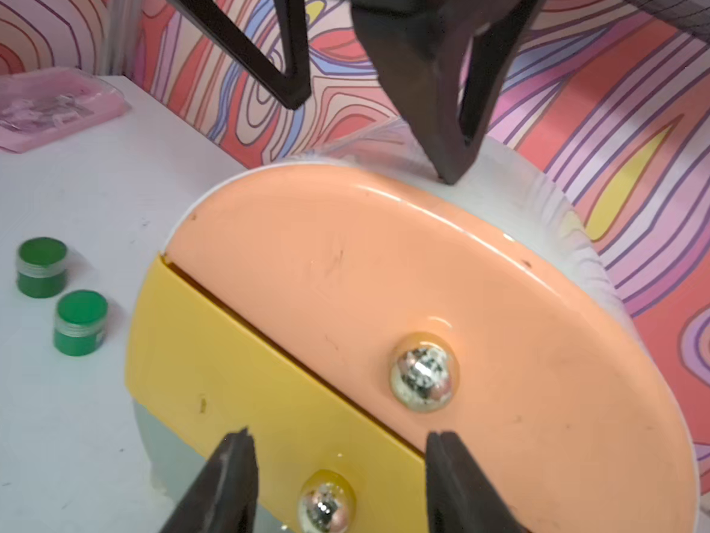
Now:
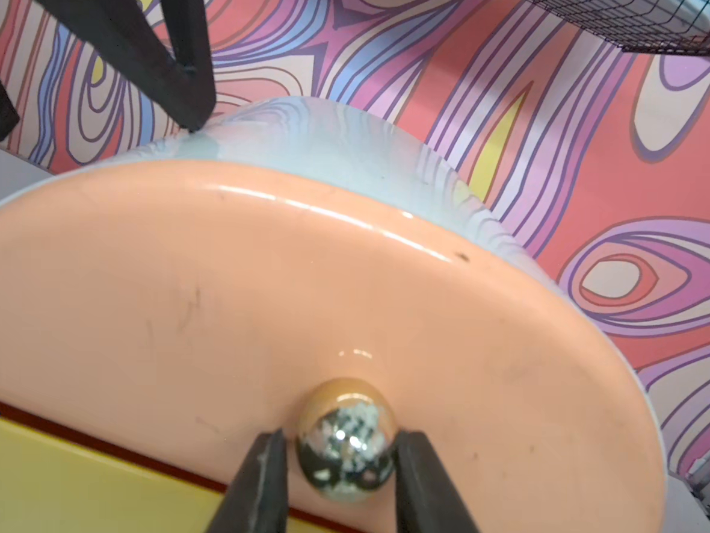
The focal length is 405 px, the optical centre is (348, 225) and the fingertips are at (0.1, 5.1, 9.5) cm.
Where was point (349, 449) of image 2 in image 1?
[422, 374]
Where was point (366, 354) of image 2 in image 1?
[447, 323]
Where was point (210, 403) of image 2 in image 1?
[336, 328]
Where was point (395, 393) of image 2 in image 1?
[463, 353]
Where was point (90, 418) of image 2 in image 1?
[263, 321]
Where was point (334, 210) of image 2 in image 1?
[438, 214]
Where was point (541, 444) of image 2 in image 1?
[575, 424]
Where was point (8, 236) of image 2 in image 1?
[241, 197]
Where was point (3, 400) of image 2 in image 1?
[219, 297]
